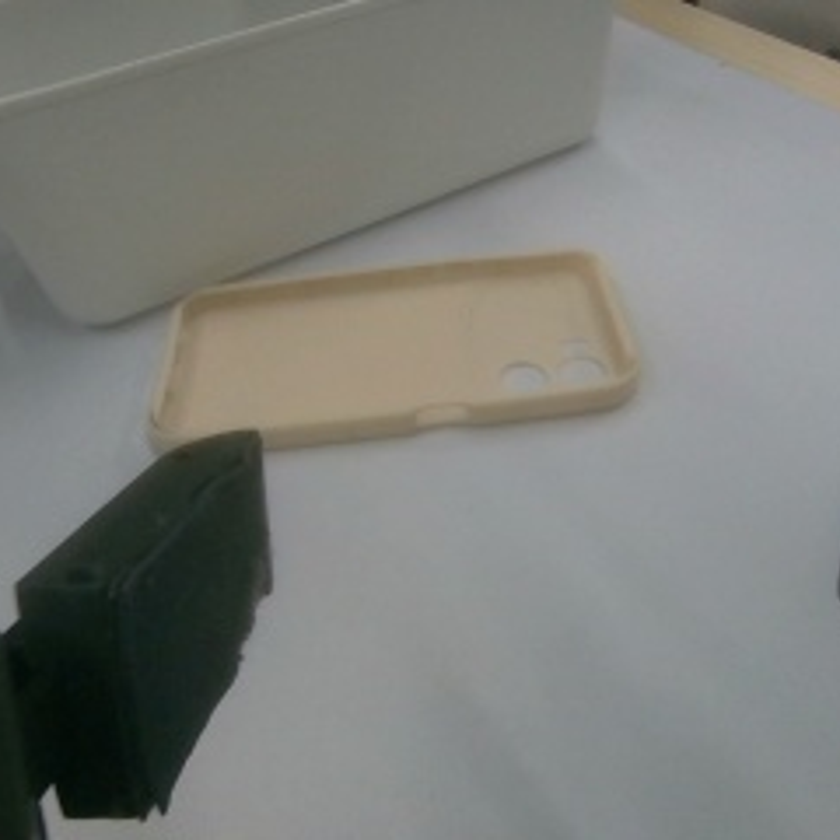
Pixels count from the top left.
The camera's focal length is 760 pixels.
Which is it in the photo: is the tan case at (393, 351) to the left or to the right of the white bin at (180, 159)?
right
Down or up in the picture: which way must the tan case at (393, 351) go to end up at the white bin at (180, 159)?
up
